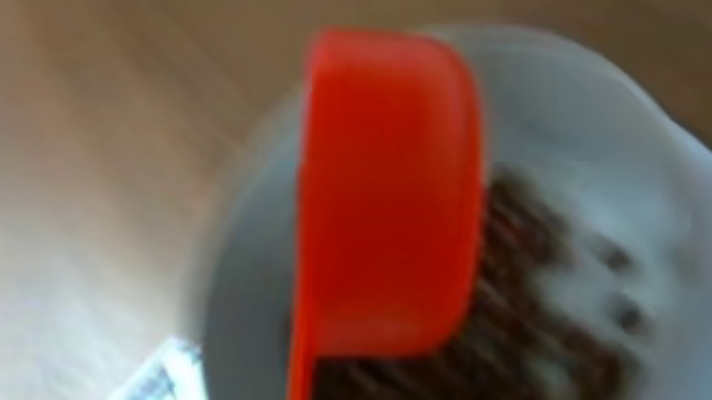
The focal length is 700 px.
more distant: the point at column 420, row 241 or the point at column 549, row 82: The point at column 549, row 82
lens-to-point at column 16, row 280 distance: 37.2 centimetres
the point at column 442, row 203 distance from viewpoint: 10.0 centimetres
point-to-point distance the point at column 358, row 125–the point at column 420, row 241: 1.8 centimetres
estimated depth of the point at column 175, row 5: 42.2 centimetres
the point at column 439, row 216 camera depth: 10.0 centimetres
